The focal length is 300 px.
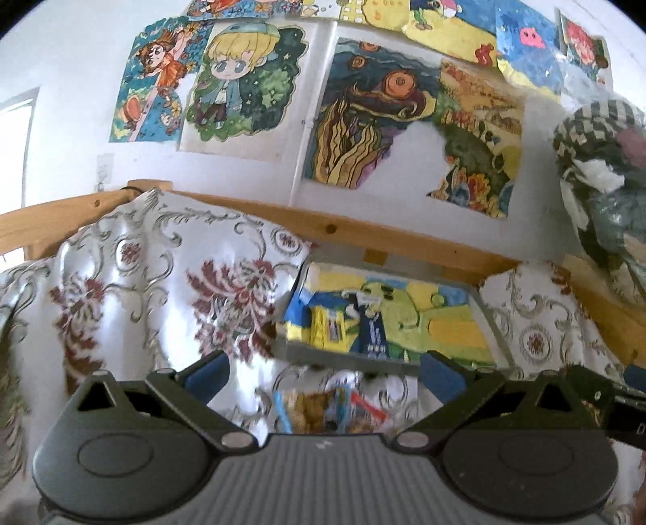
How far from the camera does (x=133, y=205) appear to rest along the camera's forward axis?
1.441ft

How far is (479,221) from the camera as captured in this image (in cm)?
67.7

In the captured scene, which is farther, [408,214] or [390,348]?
[408,214]

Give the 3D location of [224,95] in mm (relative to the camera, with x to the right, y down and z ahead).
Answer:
(-237, -435, 577)

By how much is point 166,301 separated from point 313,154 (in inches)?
18.24

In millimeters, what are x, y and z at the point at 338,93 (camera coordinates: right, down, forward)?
(30, -423, 583)

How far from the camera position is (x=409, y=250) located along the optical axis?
635mm

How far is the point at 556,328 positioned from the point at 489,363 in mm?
150

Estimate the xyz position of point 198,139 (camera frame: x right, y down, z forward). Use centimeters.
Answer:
(-30.2, -33.5, 60.9)

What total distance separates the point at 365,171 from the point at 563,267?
62.9 centimetres

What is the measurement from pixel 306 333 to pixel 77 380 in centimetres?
31.2

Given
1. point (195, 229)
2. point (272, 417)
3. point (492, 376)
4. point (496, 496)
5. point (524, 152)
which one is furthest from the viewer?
point (524, 152)

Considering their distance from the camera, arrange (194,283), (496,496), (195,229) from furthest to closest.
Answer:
(195,229) → (194,283) → (496,496)

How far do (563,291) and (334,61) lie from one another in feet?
2.304

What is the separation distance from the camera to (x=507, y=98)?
0.568m

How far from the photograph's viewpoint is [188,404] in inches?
2.87

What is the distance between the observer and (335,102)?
0.591m

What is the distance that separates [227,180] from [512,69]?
31.52 inches

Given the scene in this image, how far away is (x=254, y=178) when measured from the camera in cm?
64.4

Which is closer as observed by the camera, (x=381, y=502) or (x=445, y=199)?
(x=381, y=502)

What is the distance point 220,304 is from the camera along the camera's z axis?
1.274ft

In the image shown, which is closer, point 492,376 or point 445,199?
point 492,376

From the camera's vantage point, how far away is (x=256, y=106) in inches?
23.24
